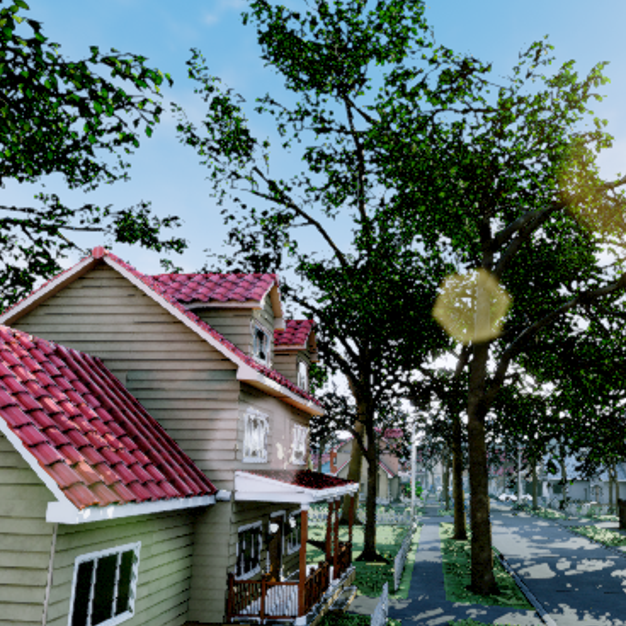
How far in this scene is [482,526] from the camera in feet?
58.2

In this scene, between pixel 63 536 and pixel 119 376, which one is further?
pixel 119 376

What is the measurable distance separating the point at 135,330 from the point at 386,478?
53332 mm

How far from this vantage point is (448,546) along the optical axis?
92.5 ft

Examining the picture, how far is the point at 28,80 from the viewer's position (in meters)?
7.60

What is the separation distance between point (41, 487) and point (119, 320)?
6781 mm

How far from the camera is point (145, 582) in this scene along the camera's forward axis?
1091 cm

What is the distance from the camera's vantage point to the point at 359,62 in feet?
95.7

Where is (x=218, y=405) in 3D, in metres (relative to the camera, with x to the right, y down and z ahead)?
(-2.30, 2.41, 13.90)

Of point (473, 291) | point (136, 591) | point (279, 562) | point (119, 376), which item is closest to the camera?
point (136, 591)

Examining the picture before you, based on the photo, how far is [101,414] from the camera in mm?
11883

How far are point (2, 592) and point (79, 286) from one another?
29.0 feet

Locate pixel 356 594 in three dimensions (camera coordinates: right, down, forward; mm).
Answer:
(1425, 9146, 16701)

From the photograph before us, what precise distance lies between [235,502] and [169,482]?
7.41ft

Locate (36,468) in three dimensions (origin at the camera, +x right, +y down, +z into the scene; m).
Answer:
(-4.15, 2.43, 8.67)

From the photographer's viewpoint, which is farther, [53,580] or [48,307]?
[48,307]

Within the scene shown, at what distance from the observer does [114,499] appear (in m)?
9.10

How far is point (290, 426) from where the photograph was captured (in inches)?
725

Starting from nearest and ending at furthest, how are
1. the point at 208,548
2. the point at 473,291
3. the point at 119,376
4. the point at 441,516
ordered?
the point at 208,548, the point at 119,376, the point at 473,291, the point at 441,516

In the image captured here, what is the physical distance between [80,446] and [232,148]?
31837mm

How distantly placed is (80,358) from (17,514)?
547 centimetres

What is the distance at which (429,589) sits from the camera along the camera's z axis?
17762 millimetres

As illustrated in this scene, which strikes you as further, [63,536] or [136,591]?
[136,591]
